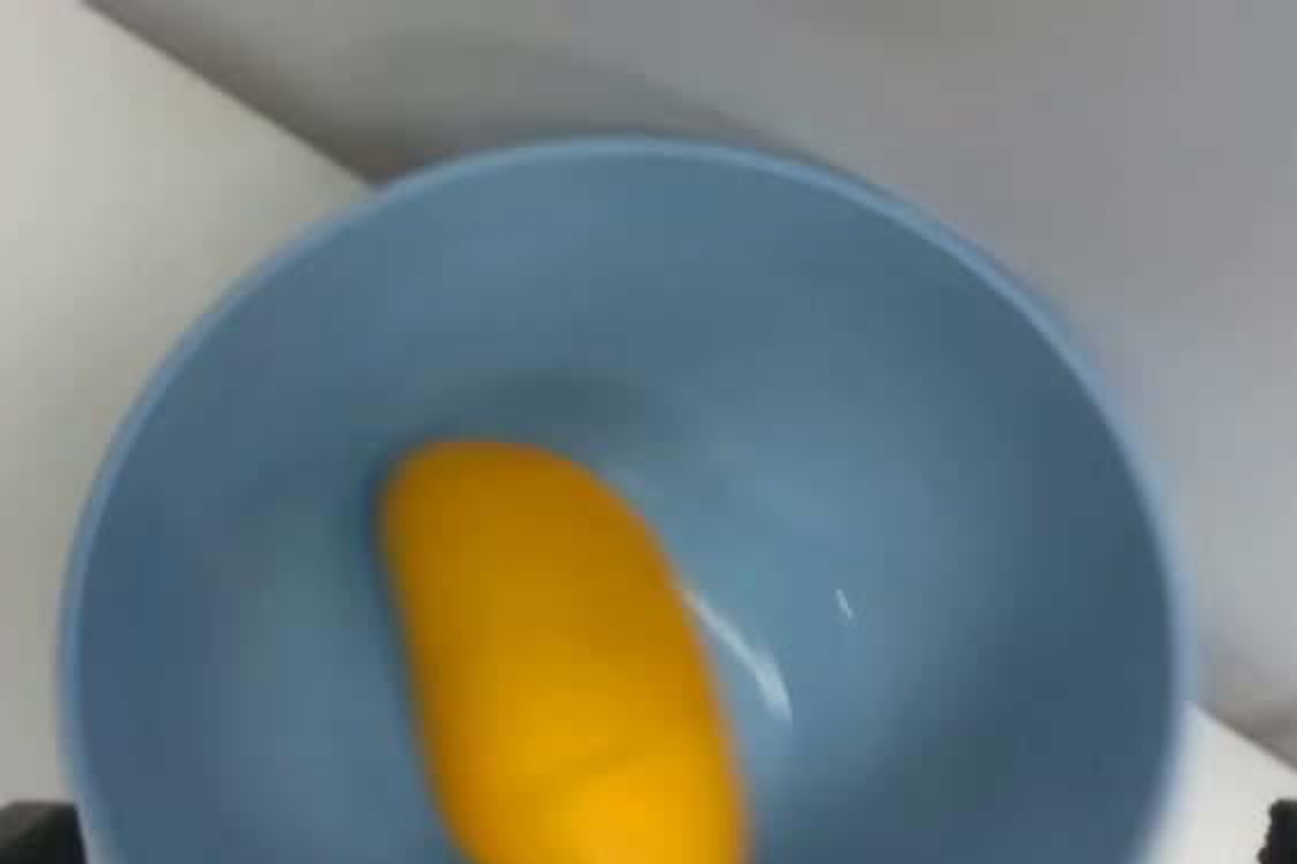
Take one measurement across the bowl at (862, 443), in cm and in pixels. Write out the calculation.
Real span ≈ 19.5 cm
Edges: (63, 622), (1178, 622)
Apparent span = 1178 - 63 = 1115 px
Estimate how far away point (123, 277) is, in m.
0.335
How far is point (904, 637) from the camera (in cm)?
30.2
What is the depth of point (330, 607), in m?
0.295
